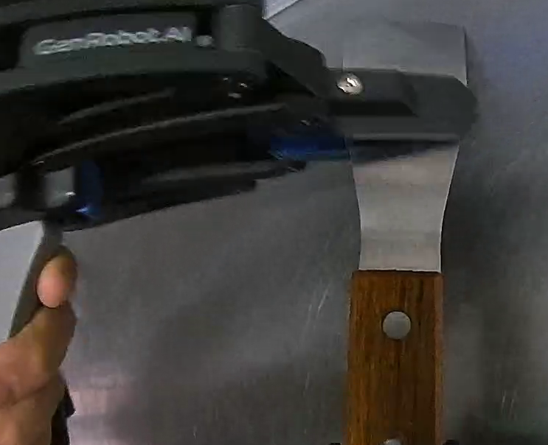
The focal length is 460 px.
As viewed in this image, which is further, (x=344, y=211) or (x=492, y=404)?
(x=344, y=211)

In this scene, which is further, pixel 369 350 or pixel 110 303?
pixel 110 303

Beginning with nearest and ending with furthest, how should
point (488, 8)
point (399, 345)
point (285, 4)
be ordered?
point (399, 345), point (488, 8), point (285, 4)

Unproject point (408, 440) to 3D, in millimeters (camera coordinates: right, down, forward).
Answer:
(31, 51, 95)

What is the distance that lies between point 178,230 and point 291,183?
93 millimetres

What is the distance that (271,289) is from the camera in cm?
20.9

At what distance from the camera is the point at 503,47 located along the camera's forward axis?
151 millimetres

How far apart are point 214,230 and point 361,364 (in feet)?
0.519

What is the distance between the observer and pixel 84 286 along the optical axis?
379mm

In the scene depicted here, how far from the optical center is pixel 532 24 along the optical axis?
14.5 cm

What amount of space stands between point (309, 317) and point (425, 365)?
0.302 ft

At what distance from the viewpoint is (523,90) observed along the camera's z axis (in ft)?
0.465

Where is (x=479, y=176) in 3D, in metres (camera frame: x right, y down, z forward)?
(0.070, -0.018, 0.147)

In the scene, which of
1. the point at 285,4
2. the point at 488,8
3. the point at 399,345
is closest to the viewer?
the point at 399,345

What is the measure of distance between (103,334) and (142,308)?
0.068 meters

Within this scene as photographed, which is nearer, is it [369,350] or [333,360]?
[369,350]

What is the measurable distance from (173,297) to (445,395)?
17.7cm

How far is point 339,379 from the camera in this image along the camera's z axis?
0.564ft

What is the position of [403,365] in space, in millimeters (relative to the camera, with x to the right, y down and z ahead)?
(31, 34, 102)

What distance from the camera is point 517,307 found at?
0.422 feet

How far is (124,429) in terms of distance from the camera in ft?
0.970

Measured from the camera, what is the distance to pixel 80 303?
1.251 feet

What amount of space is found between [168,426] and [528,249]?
0.226 m
